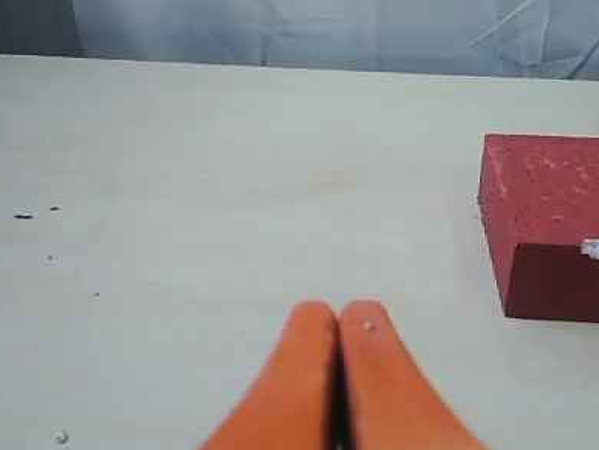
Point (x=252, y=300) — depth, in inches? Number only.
16.4
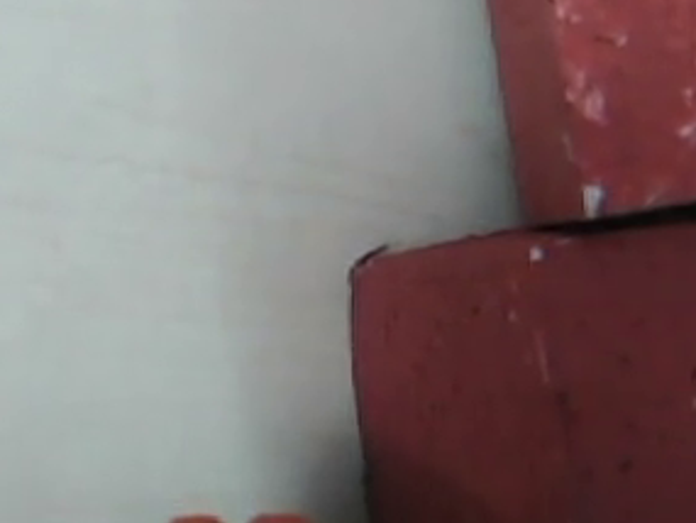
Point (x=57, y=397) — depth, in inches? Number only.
6.2
